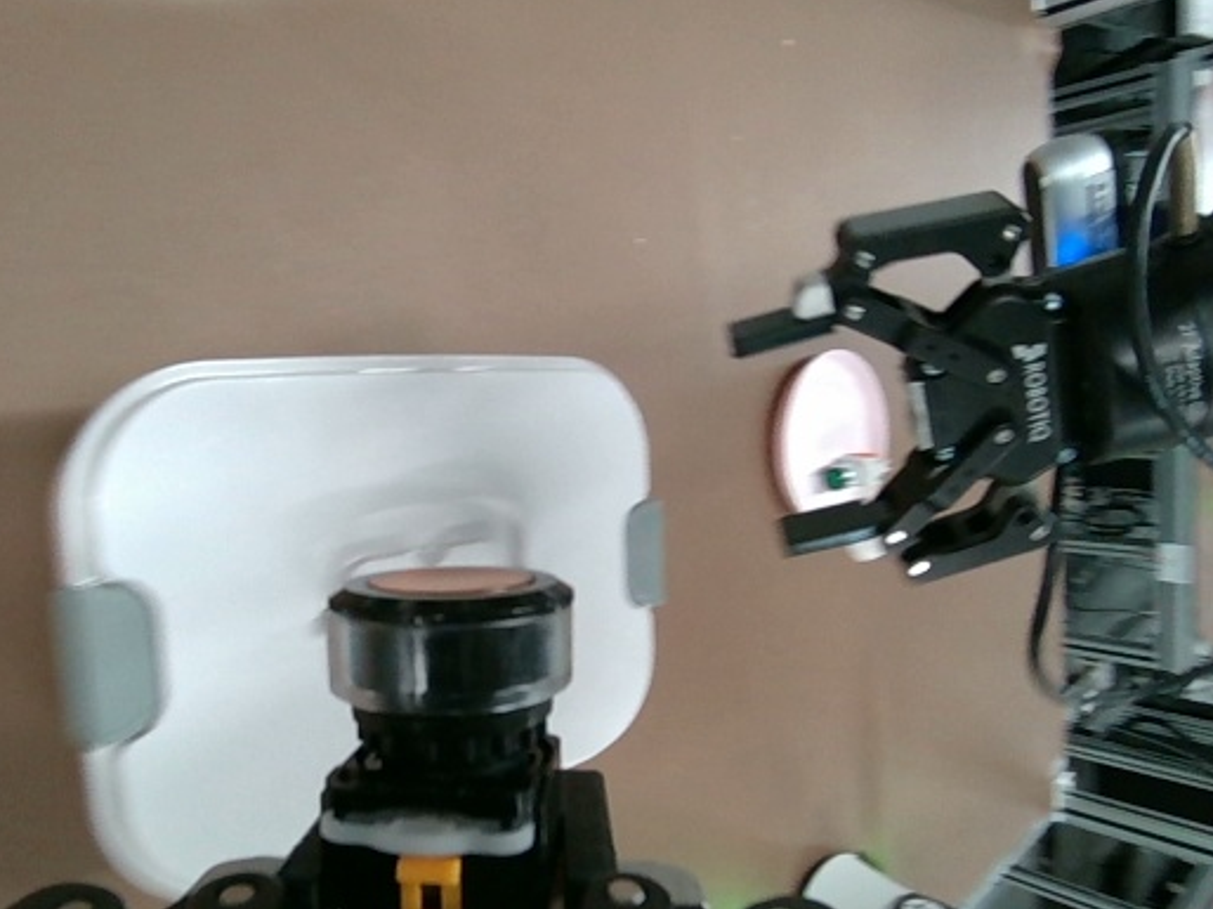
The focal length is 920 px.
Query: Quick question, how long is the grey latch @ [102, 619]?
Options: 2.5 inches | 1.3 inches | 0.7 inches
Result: 2.5 inches
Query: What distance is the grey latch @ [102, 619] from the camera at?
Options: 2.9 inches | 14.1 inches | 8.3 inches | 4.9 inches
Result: 14.1 inches
